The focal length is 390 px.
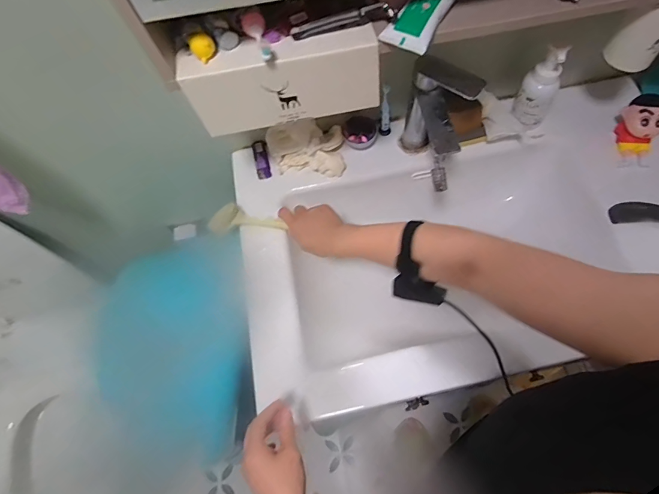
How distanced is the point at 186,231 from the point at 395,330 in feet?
1.80

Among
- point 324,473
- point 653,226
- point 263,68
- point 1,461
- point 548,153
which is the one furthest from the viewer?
point 324,473

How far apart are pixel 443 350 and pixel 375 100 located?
37.4cm

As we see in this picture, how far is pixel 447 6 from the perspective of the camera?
440 millimetres

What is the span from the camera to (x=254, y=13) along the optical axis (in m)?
0.46

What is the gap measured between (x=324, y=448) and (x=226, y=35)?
49.26 inches

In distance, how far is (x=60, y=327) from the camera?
1.11 metres

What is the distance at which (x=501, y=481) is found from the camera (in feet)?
1.64

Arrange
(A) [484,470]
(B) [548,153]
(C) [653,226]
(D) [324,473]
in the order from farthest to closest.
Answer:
(D) [324,473], (B) [548,153], (C) [653,226], (A) [484,470]

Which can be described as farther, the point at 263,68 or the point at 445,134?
the point at 445,134

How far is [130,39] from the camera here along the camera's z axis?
0.55 metres

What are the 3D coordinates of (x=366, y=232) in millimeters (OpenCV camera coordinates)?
(54, -21, 556)

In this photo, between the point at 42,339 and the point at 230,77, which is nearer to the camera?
the point at 230,77

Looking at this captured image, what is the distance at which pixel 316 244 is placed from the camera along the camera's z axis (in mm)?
600

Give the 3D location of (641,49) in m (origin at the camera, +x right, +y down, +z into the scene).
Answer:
(0.441, -0.280, 0.511)

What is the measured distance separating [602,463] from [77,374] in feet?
4.09

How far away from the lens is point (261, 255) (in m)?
0.67

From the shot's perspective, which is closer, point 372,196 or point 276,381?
point 276,381

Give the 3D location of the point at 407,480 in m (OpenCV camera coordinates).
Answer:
(0.251, 0.741, 1.228)

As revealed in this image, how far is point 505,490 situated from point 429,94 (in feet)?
1.88

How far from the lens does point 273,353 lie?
24.22 inches

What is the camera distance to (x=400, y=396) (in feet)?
1.90

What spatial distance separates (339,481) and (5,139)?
122.5 centimetres
